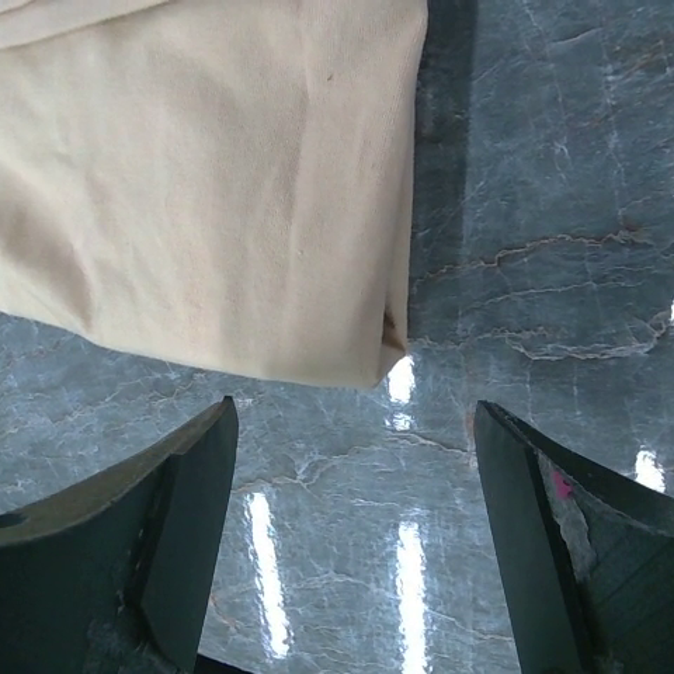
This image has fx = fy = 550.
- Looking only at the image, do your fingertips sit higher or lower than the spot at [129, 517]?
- The fingertips are higher in the image.
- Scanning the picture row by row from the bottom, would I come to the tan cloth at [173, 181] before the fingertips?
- No.
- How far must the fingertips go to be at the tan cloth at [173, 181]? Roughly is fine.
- My estimate: 86 millimeters.
